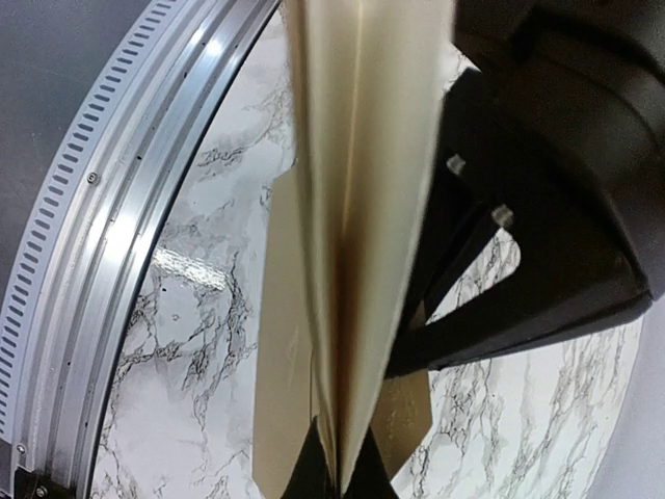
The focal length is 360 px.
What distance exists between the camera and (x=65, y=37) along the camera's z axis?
26.4 centimetres

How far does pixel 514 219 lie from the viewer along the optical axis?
0.208ft

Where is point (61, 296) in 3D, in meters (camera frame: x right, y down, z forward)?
(-0.228, 0.043, 0.253)

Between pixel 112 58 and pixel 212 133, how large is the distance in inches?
5.52

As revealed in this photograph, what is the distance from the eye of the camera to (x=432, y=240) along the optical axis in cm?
9.7

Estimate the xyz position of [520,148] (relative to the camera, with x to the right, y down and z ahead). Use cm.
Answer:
(3.9, -2.0, 6.2)

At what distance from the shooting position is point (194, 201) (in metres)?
0.287

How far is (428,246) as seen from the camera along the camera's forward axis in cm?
9.7

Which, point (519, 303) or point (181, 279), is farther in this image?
point (181, 279)

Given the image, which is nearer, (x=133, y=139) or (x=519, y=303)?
(x=519, y=303)

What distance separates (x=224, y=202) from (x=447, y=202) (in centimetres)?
23.3

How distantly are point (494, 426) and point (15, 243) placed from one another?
0.529m

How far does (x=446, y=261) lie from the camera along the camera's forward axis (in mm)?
101

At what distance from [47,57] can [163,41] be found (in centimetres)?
13.3

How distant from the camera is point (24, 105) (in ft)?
0.823

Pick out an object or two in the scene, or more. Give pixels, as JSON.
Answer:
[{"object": "letter", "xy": [364, 208]}, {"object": "envelope", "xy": [278, 353]}]

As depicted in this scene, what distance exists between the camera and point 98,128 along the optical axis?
271 millimetres

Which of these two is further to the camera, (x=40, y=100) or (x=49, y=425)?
(x=40, y=100)
